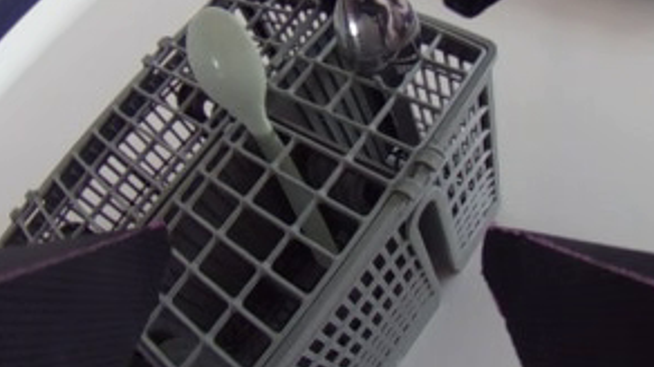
(1) What distance is the point at column 583, row 164 from the camera at? No need to be exact.
Solution: Around 10 in.
(2) depth of the point at column 444, row 133
No need to be exact.
Solution: 6 in, roughly.
(3) For the log: distance between the point at column 39, row 312 and the point at column 444, row 133? No need to be exact.
Solution: approx 5 in
(4) If you measured straight from the point at column 106, row 359 to the point at column 251, row 153 with a ruler, what would you get? No need to be exact.
Solution: Somewhere around 4 in.
(5) I want the depth gap: how far behind the point at column 106, row 359 is the point at column 189, row 41? No need to be exact.
Solution: by 3 in
(6) depth from camera for the point at column 251, row 153
No need to be exact.
Solution: Looks like 7 in.
(7) What depth would a depth sensor at the camera report for the point at column 325, row 289? No need to be exact.
Solution: 6 in or so.
